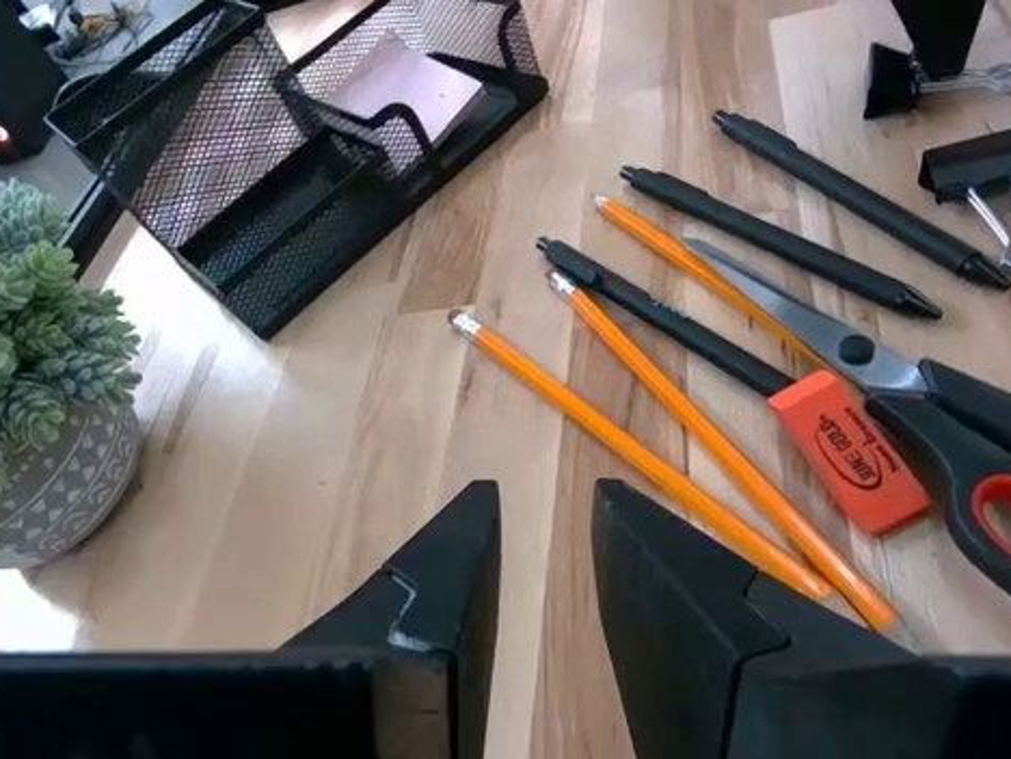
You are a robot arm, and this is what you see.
Question: Does the dark pen at pixel column 666, row 187 fall short of being as far from the camera as the orange eraser at pixel column 843, row 444?
Answer: No

Question: With the gripper at the image centre, which of its sides is more likely to bump the dark pen at pixel column 666, row 187, right or left?
Answer: Right

Question: Imagine looking back at the camera from the far side of the scene. Would the small black binder clip at pixel column 977, row 169 be on your right or left compared to the dark pen at pixel column 666, row 187?
Answer: Left

Question: In which direction, left or right, would the organizer at pixel column 266, row 182 travel across the frame if it were brought toward the middle?
Answer: Right

Question: To protect a centred gripper from the organizer at pixel column 266, row 182, on which side should a bumper pad go, right or left?
Answer: Left

